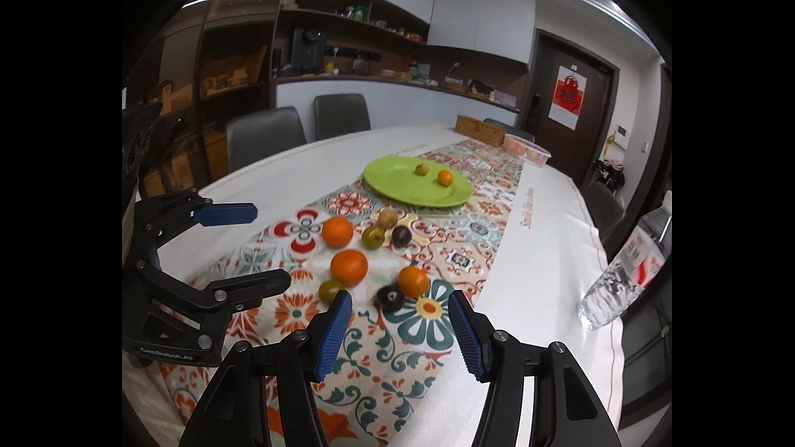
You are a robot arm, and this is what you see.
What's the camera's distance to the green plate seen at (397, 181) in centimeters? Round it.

The green plate seen at (397, 181) is at a depth of 41 cm.

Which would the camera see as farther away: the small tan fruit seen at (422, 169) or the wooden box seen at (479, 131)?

Of the small tan fruit seen at (422, 169) and the wooden box seen at (479, 131), the camera is farther from the wooden box.

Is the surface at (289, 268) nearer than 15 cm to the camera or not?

nope

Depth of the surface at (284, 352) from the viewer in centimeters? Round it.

The camera depth at the surface at (284, 352) is 6 cm.

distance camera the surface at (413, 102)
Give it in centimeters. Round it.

Along the camera's viewing axis, the surface at (413, 102) is 165 cm out.

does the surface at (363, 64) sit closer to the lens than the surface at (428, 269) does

nope

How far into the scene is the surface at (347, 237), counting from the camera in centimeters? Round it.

Relative to the camera, the surface at (347, 237) sits at a depth of 25 cm.

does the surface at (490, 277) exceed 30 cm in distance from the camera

nope

